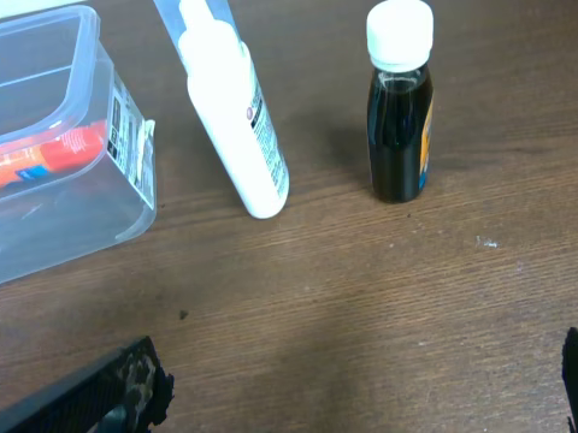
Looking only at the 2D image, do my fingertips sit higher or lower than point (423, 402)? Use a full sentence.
The fingertips are higher in the 2D image.
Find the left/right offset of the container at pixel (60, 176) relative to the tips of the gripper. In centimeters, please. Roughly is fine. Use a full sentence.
The left/right gap between the gripper fingers and the container at pixel (60, 176) measures 15 cm to the left.
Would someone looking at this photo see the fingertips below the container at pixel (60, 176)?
Yes.
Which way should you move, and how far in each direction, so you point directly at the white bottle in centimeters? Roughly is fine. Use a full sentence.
To aim the arm at the white bottle, jog it 6 cm to the left and 5 cm up.
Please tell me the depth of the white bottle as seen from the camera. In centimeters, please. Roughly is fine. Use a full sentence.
Relative to the camera, the white bottle sits at a depth of 18 cm.
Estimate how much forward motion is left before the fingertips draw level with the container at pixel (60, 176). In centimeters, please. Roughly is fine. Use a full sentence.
In the pointing direction, the distance still to close between the jaws and the container at pixel (60, 176) is 12 cm.
